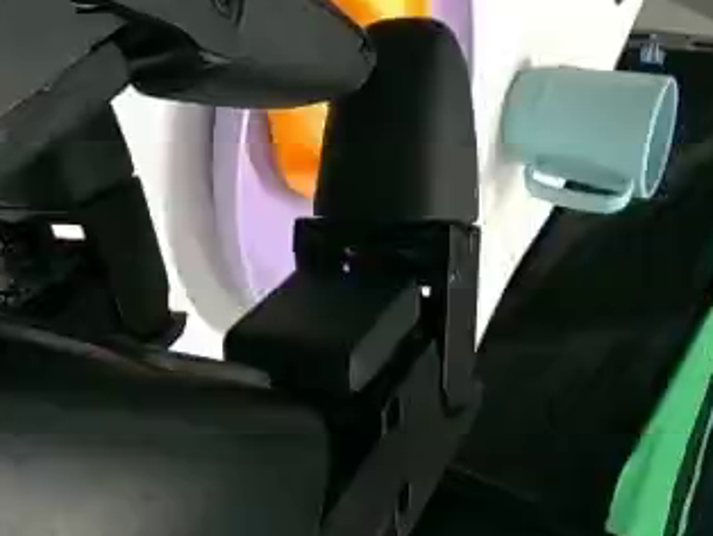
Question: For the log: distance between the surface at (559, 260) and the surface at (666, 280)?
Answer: 0.124 m

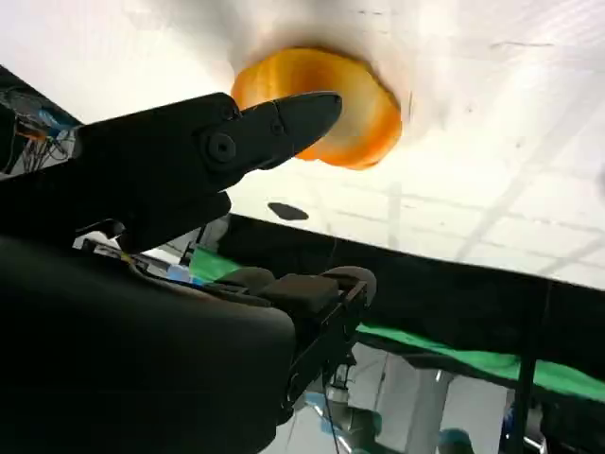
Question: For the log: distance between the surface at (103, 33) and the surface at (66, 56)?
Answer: 0.064 m

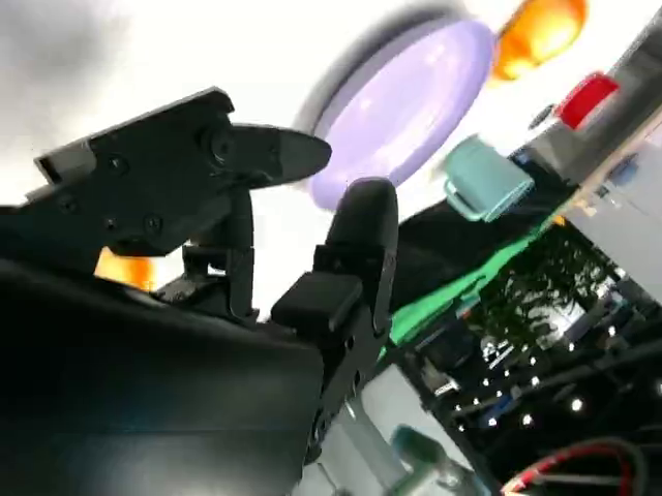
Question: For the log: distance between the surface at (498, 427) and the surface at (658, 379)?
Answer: 1.810 m

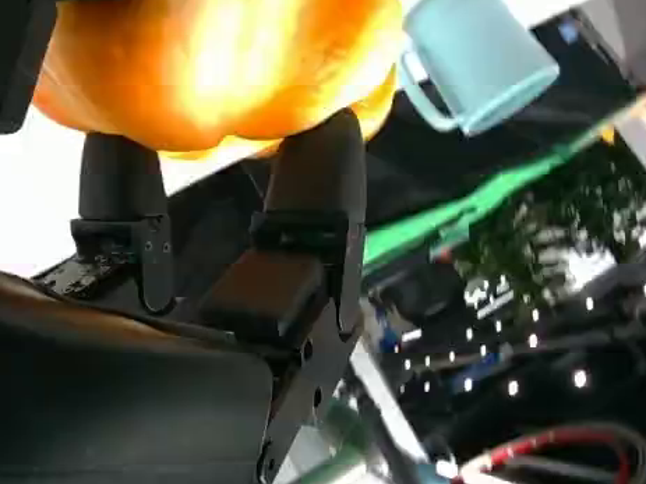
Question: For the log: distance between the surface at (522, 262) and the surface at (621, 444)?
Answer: 1.535 m

